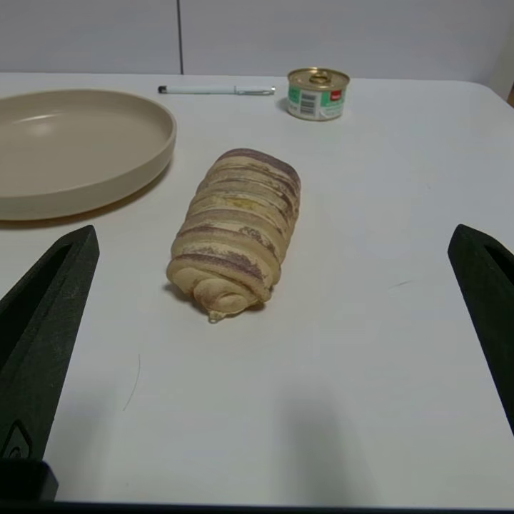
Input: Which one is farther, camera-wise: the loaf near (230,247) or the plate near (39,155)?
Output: The plate is further away.
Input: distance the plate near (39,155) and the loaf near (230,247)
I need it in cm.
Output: 24.7 cm
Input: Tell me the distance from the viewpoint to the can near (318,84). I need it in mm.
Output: The camera is 491 mm from the can near (318,84).
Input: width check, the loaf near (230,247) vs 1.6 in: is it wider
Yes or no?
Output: yes
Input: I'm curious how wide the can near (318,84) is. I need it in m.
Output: About 0.058 m across.
